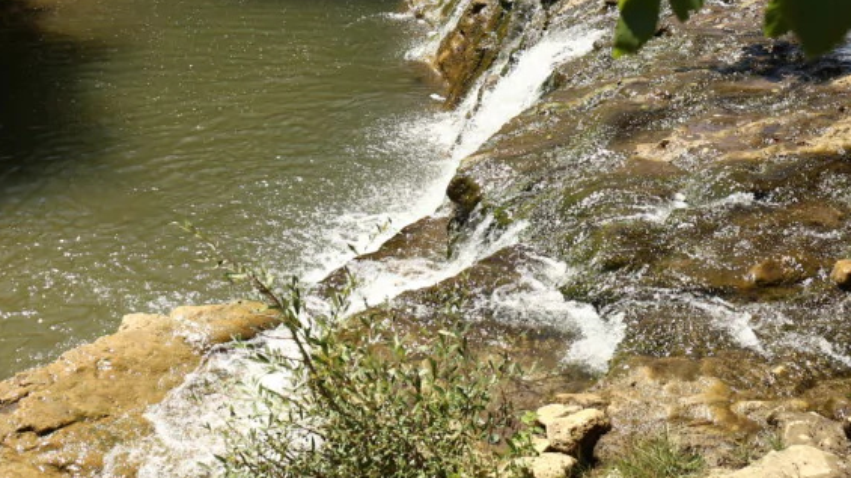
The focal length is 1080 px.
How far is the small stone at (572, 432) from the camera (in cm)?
443.0
